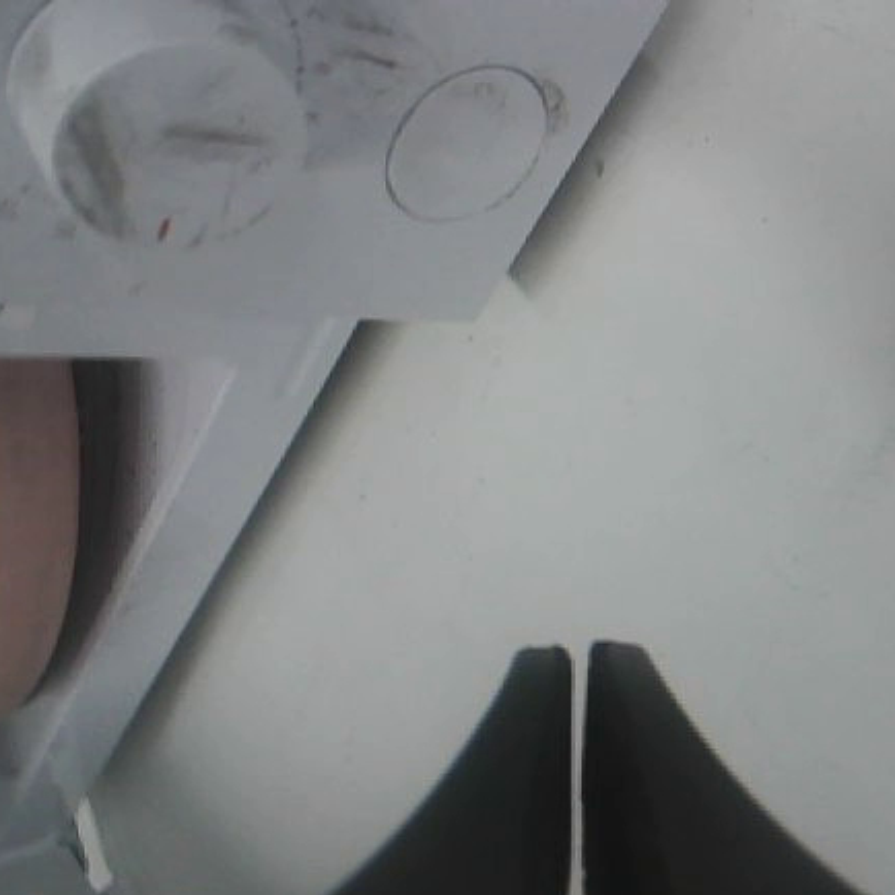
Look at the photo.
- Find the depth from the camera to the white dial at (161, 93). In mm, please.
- 138mm
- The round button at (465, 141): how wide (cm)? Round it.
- 3cm
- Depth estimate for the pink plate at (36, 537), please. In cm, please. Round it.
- 28cm
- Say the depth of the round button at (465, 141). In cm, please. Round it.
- 20cm
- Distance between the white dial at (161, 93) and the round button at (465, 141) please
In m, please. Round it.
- 0.07m
